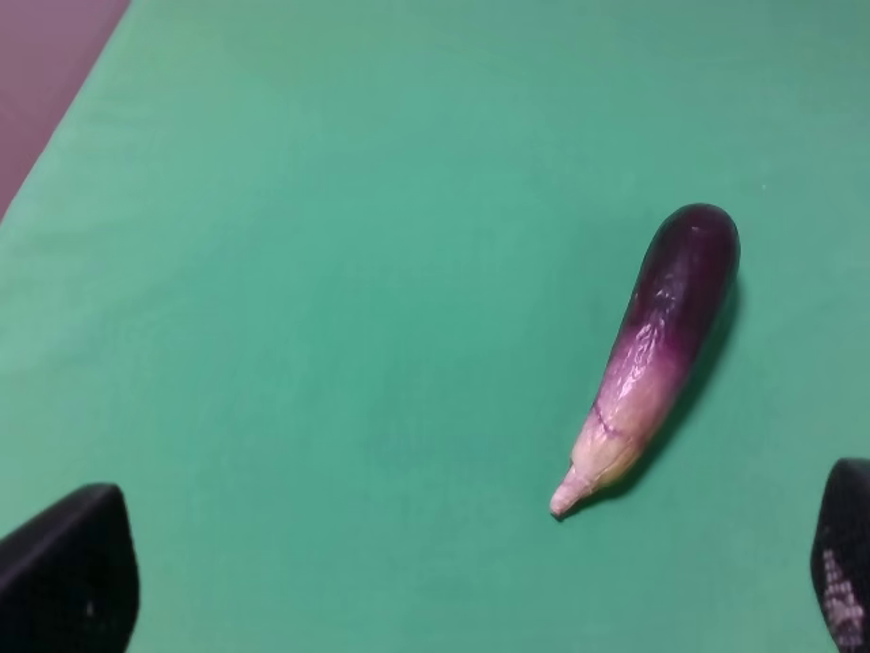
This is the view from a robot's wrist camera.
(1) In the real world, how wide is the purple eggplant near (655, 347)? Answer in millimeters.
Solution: Roughly 34 mm.
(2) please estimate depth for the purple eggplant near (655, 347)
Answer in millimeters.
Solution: Roughly 357 mm.
